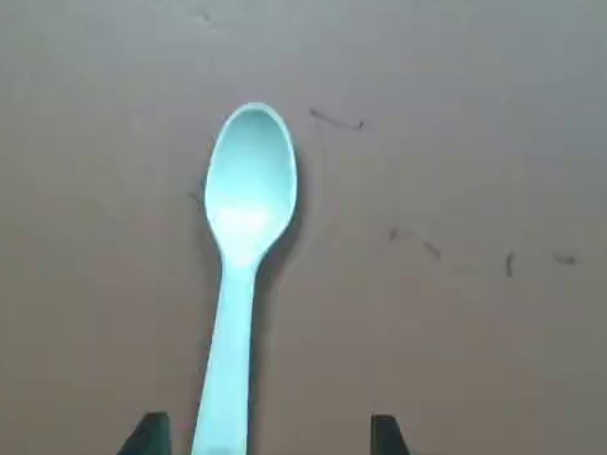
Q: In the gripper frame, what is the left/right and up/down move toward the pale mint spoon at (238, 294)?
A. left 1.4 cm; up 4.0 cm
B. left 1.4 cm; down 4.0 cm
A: A.
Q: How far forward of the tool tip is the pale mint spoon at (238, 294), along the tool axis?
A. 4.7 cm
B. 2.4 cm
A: B.
